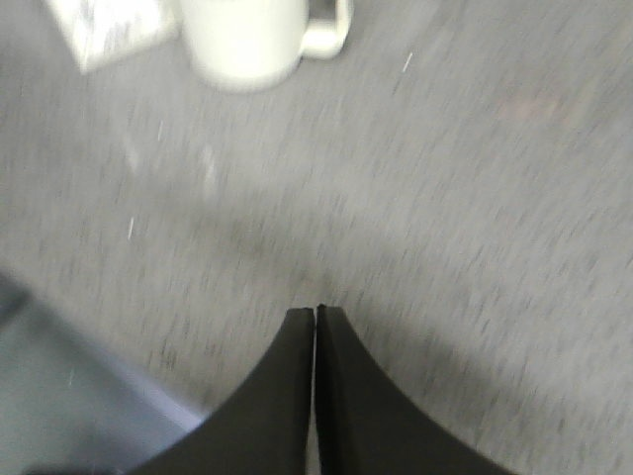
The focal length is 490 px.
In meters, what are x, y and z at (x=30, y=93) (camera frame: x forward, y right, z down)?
(0.315, -0.181, -0.085)

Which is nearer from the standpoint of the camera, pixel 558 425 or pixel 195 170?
pixel 558 425

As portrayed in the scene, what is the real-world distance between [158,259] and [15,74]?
0.181 meters

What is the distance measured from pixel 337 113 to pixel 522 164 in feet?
0.372

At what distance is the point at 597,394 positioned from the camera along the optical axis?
0.698ft

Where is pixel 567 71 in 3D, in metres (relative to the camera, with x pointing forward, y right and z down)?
(0.324, 0.167, -0.102)

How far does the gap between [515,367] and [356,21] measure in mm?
255

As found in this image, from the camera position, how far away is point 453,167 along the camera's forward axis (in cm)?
28.2

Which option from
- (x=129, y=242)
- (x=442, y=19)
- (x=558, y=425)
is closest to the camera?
(x=558, y=425)

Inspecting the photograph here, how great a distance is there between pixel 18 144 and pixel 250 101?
0.141m

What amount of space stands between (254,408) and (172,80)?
0.938 ft

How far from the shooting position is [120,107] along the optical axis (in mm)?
307

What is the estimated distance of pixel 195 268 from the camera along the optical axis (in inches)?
9.74

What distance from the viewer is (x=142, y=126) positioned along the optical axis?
0.299m

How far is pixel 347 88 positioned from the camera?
316 millimetres

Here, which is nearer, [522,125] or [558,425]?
[558,425]

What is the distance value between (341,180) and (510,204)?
0.093 meters

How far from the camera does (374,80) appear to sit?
0.320 metres

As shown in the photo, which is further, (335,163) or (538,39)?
(538,39)

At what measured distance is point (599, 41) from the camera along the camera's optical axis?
13.41 inches

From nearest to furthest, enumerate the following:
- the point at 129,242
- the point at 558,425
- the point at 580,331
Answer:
1. the point at 558,425
2. the point at 580,331
3. the point at 129,242

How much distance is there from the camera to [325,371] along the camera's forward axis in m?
0.089

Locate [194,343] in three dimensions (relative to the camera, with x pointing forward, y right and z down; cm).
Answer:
(22.5, -5.5, 5.4)
